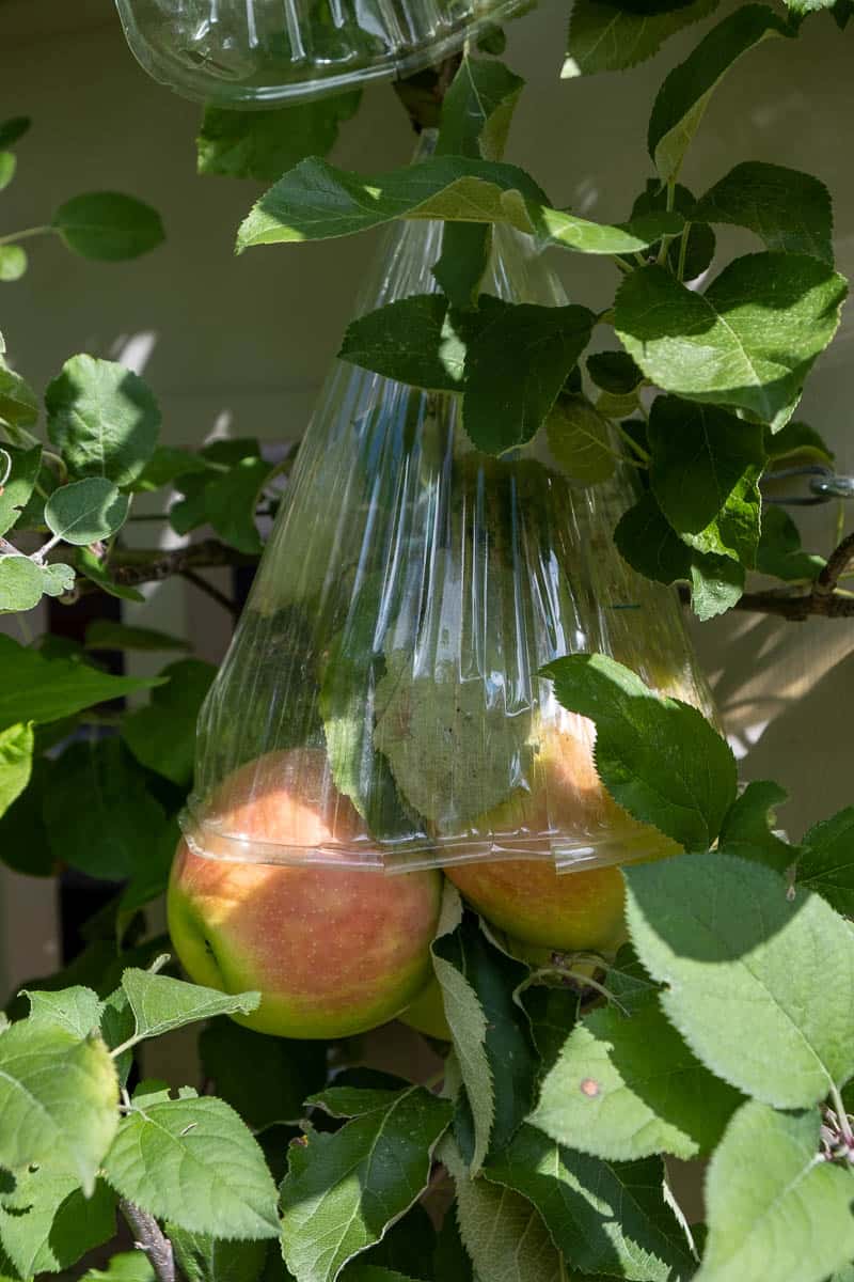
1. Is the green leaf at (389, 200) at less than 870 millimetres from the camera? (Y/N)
Y
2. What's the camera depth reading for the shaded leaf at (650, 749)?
about 410 millimetres
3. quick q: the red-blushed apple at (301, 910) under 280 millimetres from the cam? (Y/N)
N
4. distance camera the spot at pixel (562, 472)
about 480 millimetres
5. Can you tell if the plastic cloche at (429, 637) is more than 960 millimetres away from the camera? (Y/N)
N
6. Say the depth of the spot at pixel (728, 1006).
about 339 millimetres
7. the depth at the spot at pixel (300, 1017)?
about 455 millimetres
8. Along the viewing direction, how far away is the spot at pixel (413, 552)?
about 474 millimetres
